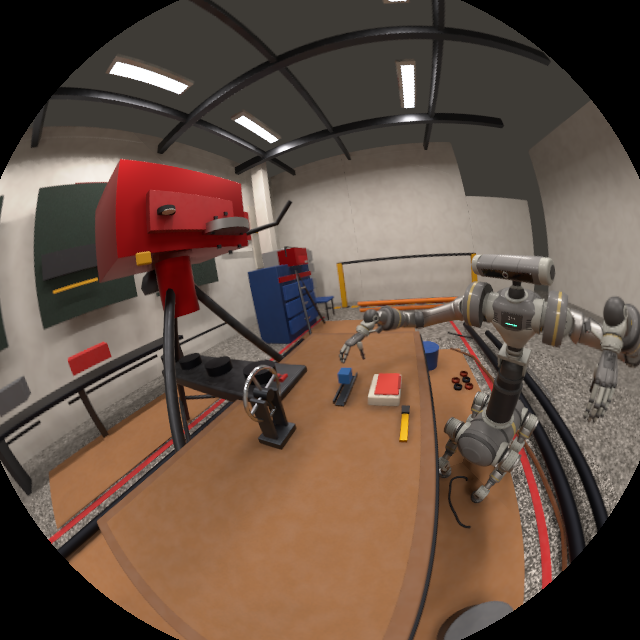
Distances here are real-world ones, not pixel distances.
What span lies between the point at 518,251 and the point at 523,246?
0.30 m

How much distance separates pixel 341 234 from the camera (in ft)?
21.25

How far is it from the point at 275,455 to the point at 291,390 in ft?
1.35

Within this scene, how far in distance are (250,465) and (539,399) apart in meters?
2.22

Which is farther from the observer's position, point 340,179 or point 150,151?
point 340,179

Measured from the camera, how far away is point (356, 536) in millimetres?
295

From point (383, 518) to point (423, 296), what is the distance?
6688 millimetres

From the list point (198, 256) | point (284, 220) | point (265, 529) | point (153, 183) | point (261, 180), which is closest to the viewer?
point (265, 529)

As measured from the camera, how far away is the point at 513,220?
4148 millimetres

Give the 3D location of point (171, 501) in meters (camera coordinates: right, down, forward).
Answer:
(-0.462, 0.565, 0.360)

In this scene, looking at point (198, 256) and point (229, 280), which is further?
point (229, 280)

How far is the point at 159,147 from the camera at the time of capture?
8.054 ft

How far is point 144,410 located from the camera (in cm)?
201.9

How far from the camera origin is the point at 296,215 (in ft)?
22.29

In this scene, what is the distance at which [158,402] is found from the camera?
7.330ft

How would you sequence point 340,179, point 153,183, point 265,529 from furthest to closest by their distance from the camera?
point 340,179
point 153,183
point 265,529

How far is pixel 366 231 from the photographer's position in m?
6.16

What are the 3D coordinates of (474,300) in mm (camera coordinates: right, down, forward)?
(586, -74, 649)

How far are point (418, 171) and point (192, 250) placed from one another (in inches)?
271.41

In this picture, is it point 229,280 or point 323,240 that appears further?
point 323,240

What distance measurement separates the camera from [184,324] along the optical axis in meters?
3.79

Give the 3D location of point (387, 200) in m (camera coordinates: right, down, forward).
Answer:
(2.102, -3.722, 5.607)

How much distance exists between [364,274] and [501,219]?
513.0 cm
